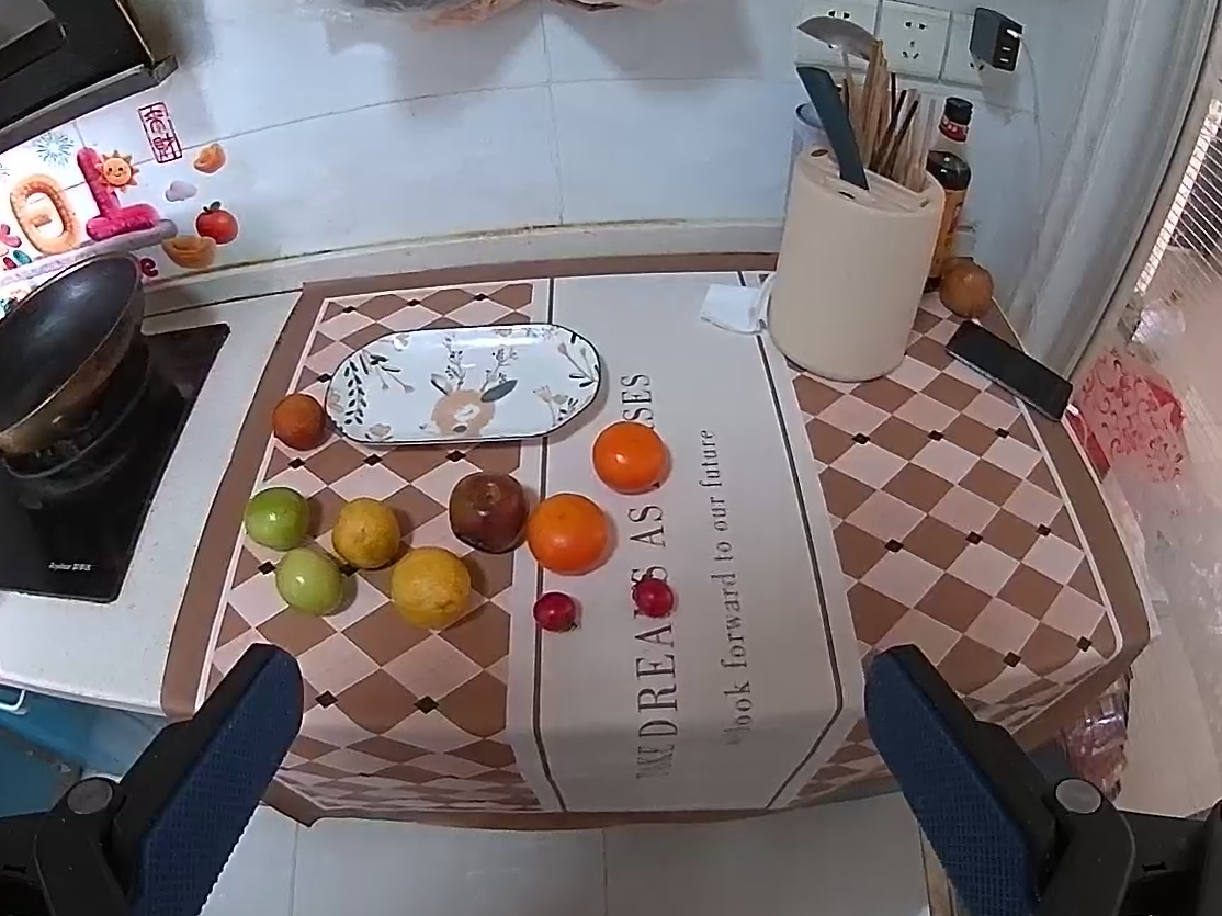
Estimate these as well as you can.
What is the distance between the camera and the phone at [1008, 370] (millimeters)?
It's 647 mm away.
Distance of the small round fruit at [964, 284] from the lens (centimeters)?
Close to 68.9 cm.
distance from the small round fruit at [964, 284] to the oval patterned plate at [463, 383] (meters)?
0.584 m
